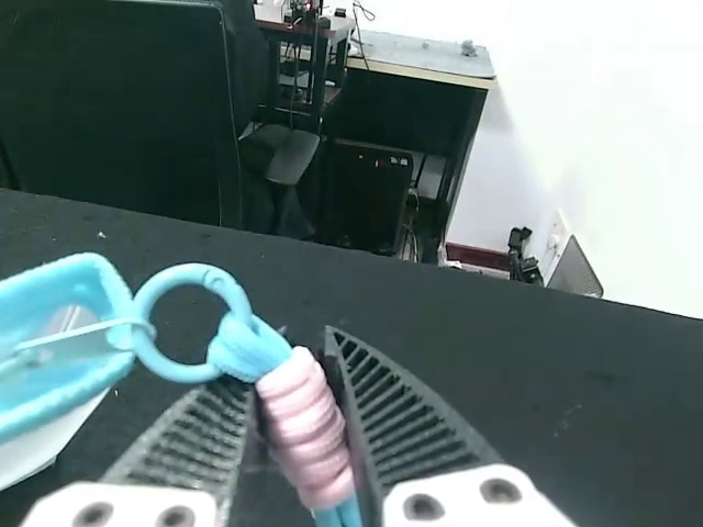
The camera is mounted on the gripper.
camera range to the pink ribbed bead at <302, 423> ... 0.104 m
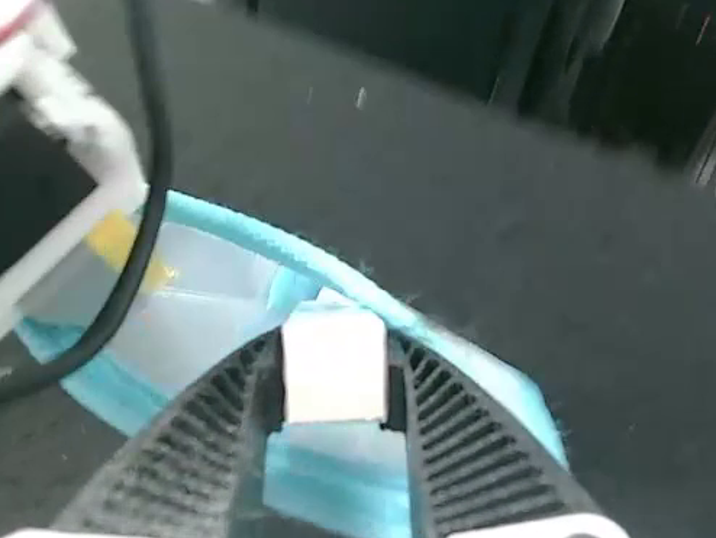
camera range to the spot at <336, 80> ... 0.472 m
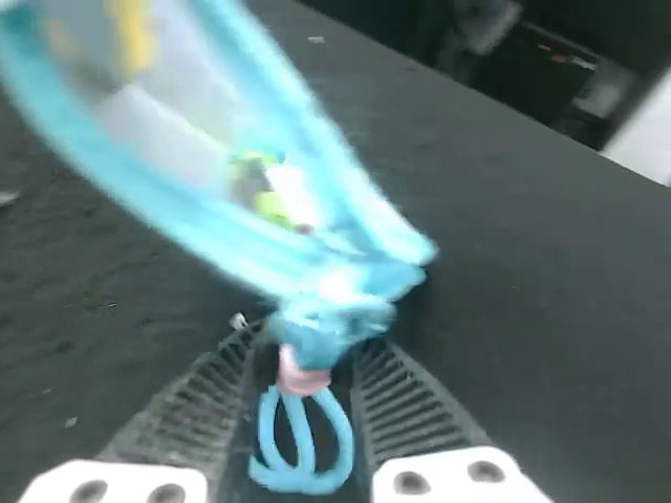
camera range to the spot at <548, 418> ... 0.236 m
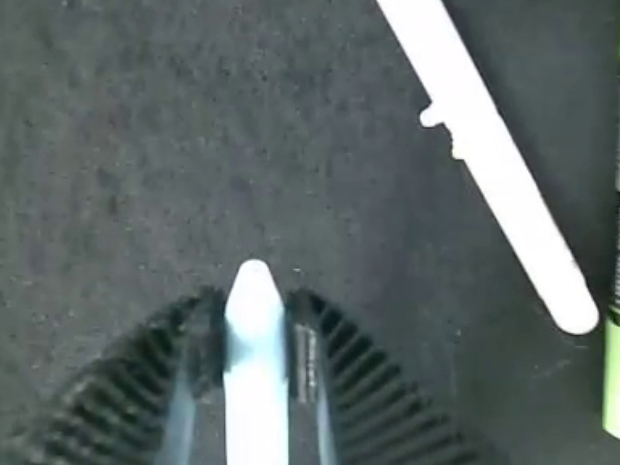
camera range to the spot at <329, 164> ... 0.198 m
